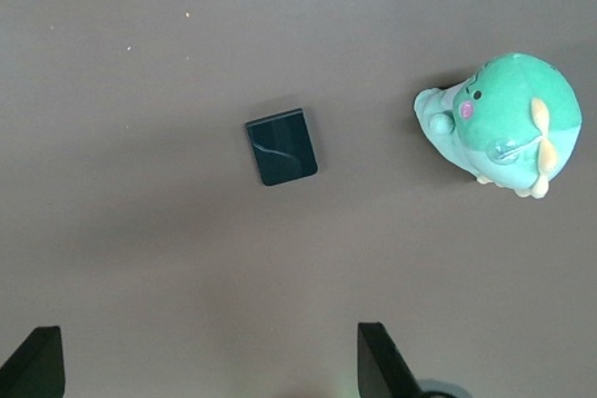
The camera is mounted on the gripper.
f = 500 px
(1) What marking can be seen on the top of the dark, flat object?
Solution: It has a pale, curved streak across its dark surface.
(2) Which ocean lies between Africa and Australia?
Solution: The Indian Ocean lies between Africa and Australia.
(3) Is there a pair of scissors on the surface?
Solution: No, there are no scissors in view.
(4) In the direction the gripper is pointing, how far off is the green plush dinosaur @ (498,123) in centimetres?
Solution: About 27.4 cm.
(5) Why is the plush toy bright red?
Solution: The plush toy isn't red; it is mostly green and pale aqua.
